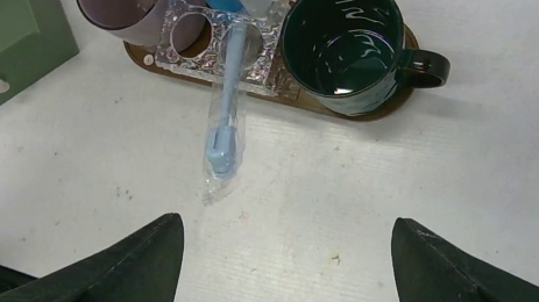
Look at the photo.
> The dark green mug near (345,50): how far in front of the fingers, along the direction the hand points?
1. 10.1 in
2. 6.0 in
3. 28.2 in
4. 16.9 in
1.
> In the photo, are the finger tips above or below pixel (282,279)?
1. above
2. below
1.
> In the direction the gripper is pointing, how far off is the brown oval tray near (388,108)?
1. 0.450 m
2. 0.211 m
2.
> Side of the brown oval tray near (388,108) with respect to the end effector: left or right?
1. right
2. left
1.
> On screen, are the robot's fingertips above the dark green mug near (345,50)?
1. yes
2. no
2.
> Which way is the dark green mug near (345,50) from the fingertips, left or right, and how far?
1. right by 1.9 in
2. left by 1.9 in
1.
